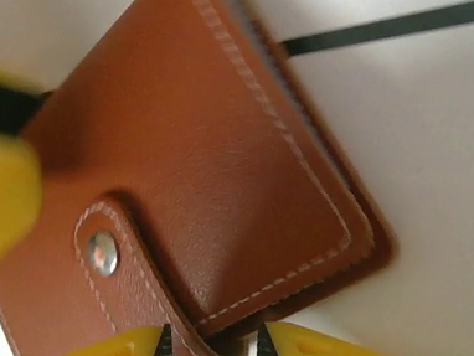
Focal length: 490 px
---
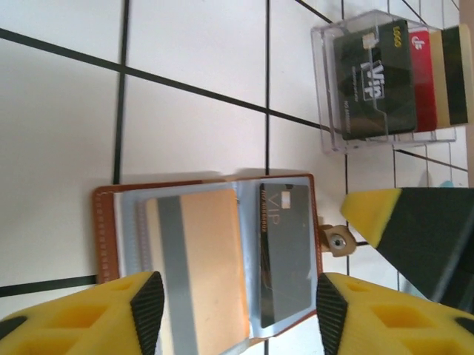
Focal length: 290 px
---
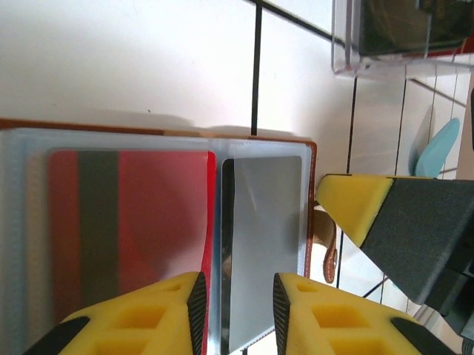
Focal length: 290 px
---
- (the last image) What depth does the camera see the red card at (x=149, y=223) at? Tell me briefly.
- 98 mm.
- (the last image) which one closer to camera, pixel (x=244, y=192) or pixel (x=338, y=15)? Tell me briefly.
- Pixel (x=244, y=192).
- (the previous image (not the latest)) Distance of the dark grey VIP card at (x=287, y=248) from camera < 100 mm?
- no
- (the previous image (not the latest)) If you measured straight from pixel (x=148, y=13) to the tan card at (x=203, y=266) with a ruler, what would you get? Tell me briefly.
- About 137 mm.
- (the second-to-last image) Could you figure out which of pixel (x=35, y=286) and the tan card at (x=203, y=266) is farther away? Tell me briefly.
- The tan card at (x=203, y=266) is further.
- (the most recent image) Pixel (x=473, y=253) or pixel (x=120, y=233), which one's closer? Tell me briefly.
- Pixel (x=120, y=233) is closer.
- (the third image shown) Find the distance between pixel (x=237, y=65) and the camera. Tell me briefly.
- 126 mm or so.
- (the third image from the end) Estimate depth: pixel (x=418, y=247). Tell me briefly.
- 93 mm or so.
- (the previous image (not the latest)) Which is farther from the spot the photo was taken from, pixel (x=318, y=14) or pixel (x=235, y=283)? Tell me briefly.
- Pixel (x=318, y=14) is further away.
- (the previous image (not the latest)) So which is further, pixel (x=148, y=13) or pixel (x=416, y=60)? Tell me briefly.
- Pixel (x=416, y=60) is more distant.
